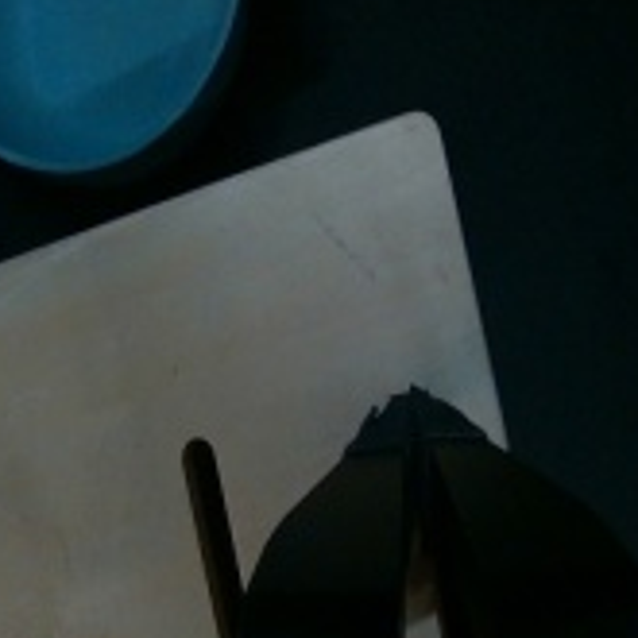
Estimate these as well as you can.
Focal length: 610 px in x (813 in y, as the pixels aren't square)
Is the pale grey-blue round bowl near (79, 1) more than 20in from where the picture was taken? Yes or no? No.
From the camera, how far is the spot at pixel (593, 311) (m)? Approximately 0.251m.
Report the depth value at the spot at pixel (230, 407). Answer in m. Approximately 0.152m.
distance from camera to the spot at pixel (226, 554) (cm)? Approximately 15.2cm.
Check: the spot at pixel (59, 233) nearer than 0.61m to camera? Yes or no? Yes.
